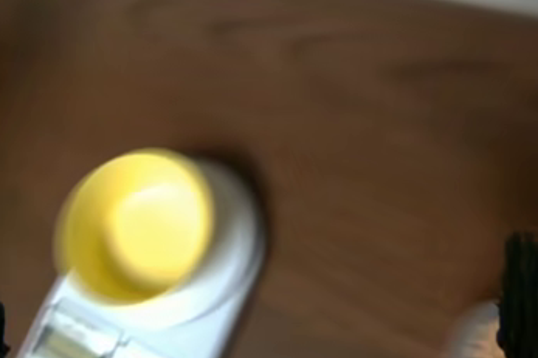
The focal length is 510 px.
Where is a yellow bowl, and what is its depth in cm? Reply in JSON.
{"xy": [135, 222], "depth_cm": 43.0}
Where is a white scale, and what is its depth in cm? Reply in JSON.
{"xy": [135, 354], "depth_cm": 40.0}
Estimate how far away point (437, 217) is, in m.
0.422
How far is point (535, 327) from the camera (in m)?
0.078
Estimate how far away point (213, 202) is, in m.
0.422
